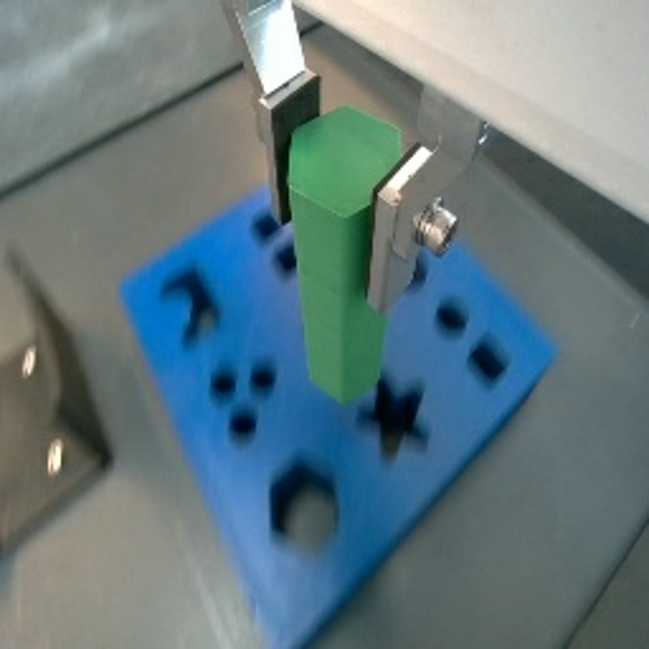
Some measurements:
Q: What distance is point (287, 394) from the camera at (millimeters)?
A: 258 millimeters
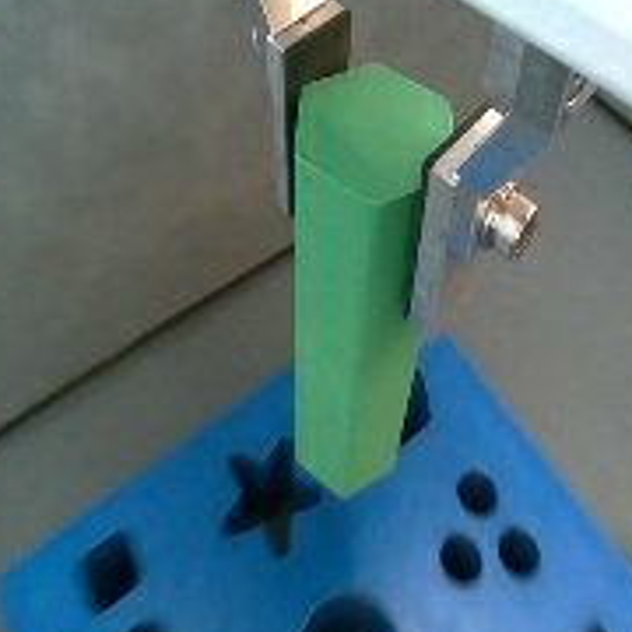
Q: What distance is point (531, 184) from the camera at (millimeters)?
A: 434 millimeters
